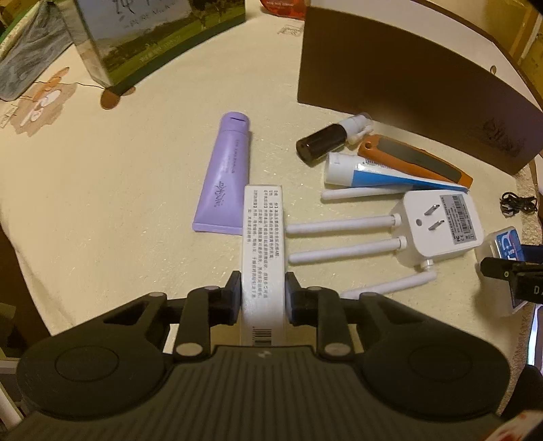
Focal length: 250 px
> what's the real distance pixel <384, 126> to pixel <238, 49>
Use inches.
9.5
> How far away does pixel <233, 201> sit from the point where this was shot, in inches?
8.1
> How distant is pixel <233, 201> from pixel <424, 227>, in inches?
6.2
> What's the depth of pixel <99, 204> in this frame, in inches?
8.7
> Please estimate how far pixel <392, 331> lies from pixel <335, 264>. Use inches.
5.2
